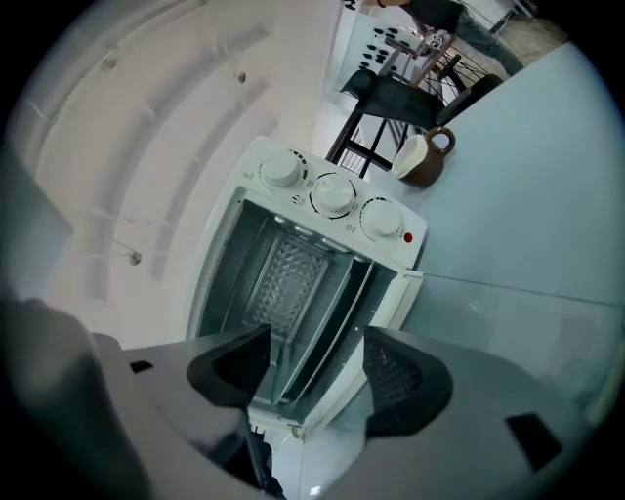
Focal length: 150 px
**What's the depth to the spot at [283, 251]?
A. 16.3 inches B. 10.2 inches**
A

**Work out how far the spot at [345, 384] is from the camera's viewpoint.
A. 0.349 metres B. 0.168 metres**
B

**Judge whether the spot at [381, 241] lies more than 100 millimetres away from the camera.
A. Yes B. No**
A

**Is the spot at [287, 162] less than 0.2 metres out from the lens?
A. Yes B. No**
A

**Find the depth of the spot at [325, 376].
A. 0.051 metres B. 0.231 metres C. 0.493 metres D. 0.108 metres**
B

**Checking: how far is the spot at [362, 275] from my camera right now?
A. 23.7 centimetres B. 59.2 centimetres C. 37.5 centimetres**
A

